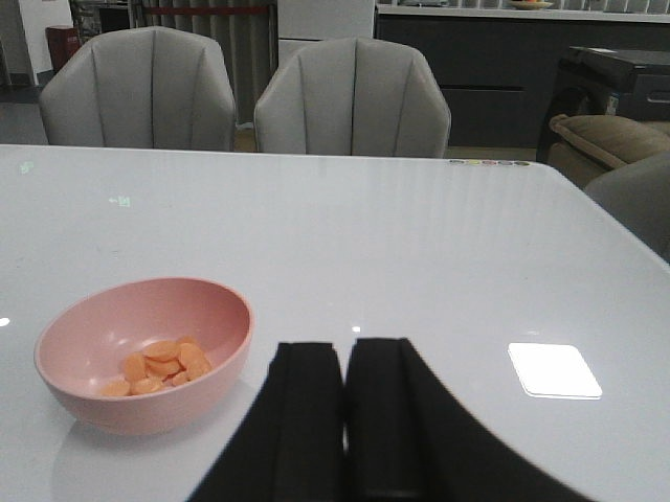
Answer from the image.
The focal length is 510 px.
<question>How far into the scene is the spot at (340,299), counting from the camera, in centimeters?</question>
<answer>48.7</answer>
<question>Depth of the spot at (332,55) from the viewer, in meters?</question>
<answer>1.311</answer>
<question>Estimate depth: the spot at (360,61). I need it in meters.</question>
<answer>1.321</answer>
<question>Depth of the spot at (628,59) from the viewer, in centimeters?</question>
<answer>170.4</answer>
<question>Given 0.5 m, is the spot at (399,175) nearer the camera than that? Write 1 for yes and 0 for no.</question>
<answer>0</answer>
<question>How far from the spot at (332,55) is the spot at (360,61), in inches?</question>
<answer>2.9</answer>
